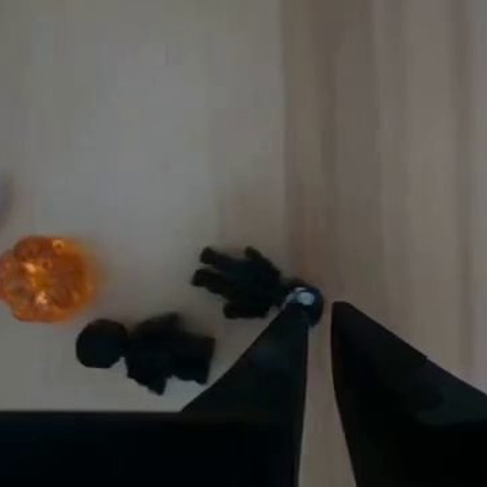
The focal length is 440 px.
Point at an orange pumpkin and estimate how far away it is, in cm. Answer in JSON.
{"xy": [45, 279], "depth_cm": 11.0}
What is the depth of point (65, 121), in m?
0.118
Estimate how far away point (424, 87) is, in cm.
12.2
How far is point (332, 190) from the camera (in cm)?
12.2
